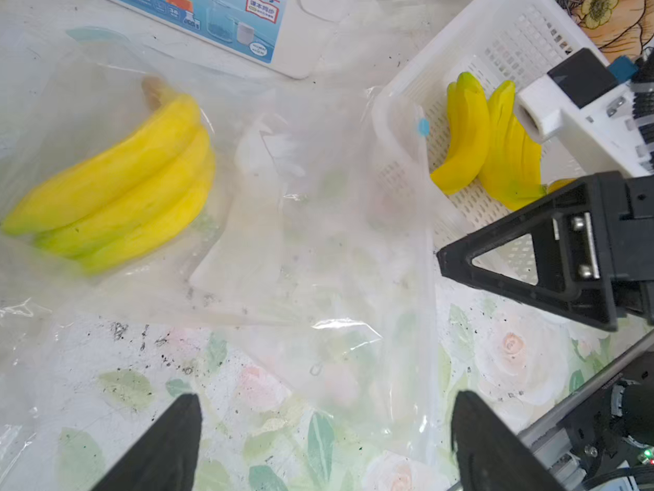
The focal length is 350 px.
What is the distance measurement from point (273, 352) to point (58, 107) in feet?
0.940

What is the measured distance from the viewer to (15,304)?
27.9 cm

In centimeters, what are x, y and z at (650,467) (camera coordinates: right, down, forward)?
(38.7, 24.7, 43.7)

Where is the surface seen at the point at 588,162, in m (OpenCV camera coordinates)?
(0.162, -0.048, 0.212)

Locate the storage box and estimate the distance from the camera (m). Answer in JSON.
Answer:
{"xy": [317, 21], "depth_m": 0.311}

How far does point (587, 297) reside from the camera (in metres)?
0.175

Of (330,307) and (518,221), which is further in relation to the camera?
(330,307)

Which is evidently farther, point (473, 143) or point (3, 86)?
point (473, 143)

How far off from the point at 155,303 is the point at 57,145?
158 millimetres

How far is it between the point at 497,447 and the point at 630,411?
1.607ft

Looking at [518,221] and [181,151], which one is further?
[181,151]

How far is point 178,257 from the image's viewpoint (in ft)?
1.061

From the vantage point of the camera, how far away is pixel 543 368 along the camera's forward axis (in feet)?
1.418

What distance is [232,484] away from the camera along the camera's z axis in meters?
0.303

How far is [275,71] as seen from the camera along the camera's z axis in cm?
39.5

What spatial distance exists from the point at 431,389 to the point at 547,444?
16.6cm

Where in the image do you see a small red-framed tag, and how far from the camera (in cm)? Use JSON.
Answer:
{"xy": [262, 12], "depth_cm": 31.2}

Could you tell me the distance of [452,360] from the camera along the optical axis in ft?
1.293

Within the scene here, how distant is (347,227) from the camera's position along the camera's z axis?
1.260 feet
